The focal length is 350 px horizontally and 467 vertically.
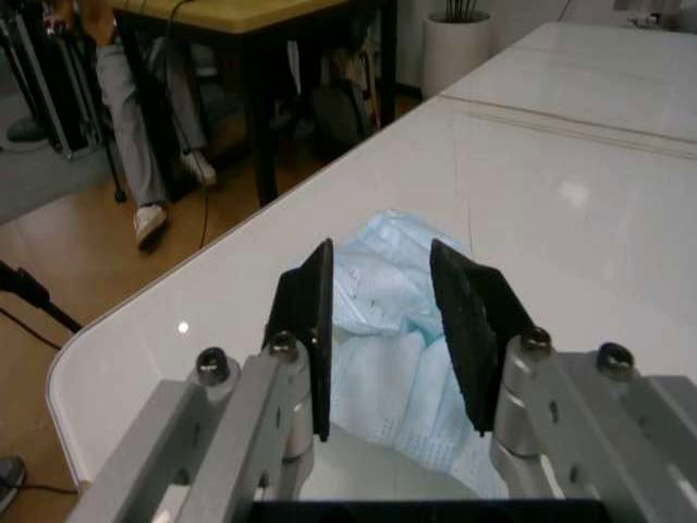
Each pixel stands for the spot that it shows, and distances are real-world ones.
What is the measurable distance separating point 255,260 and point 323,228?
0.168 feet

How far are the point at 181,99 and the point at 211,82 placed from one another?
1.154 meters

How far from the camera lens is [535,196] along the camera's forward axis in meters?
0.260

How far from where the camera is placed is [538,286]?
0.200 metres

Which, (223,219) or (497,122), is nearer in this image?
(497,122)

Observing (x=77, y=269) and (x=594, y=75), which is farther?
(x=77, y=269)

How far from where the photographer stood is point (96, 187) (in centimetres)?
201.1

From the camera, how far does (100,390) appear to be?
0.570 ft

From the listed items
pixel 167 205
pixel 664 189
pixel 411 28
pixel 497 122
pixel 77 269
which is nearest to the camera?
pixel 664 189

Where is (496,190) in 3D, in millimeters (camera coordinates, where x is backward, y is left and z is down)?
(-267, -114, -41)

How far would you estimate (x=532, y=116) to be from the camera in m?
0.354

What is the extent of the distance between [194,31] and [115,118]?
0.727m

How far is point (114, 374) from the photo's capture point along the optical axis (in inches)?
7.07

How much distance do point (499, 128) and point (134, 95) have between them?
1780 mm

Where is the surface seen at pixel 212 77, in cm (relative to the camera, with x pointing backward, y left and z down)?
(-277.2, 105.6, -109.3)

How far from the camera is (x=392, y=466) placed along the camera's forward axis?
0.467 ft

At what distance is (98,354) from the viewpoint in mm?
189

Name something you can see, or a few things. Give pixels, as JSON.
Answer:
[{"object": "crumpled pale-blue tissue", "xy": [401, 316]}]
